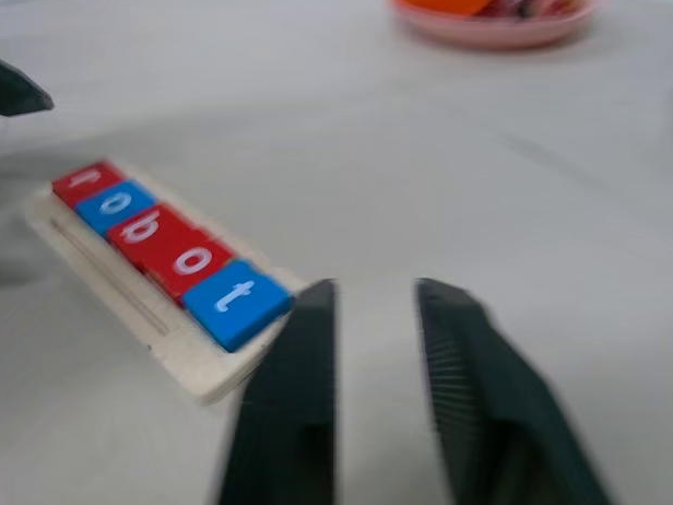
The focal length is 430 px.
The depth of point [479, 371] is 2.6 in.
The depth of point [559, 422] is 2.4 in.
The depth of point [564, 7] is 14.3 in.
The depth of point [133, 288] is 7.0 in.
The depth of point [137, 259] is 7.2 in.
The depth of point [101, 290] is 7.1 in.
